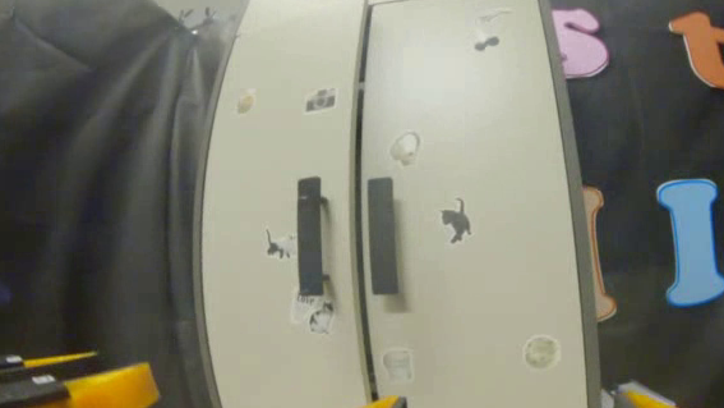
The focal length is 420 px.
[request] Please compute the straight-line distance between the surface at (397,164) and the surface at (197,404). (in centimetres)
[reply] Around 84.9 centimetres
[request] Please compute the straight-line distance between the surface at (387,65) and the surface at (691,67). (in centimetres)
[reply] Around 74.2 centimetres
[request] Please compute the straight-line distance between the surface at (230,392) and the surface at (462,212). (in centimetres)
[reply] Around 42.7 centimetres
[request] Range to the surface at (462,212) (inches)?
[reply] Around 18.1 inches
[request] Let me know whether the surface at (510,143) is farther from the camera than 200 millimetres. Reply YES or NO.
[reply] YES
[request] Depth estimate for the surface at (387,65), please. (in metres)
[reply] Around 0.538 metres
